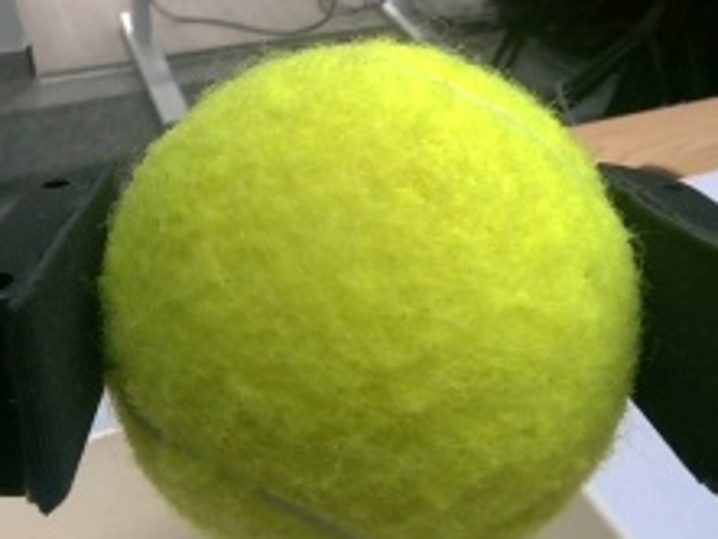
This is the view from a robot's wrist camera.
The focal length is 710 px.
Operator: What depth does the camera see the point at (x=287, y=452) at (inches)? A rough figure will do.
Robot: 3 inches.
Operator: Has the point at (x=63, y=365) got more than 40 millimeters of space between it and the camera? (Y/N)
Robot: Y
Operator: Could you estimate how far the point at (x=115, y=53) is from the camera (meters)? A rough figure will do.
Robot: Somewhere near 1.77 meters.
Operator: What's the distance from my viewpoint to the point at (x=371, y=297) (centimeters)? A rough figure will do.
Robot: About 7 centimeters.
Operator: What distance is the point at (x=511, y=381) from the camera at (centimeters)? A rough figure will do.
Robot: It's roughly 8 centimeters from the lens.
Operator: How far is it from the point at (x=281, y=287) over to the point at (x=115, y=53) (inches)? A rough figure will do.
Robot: Around 74 inches.
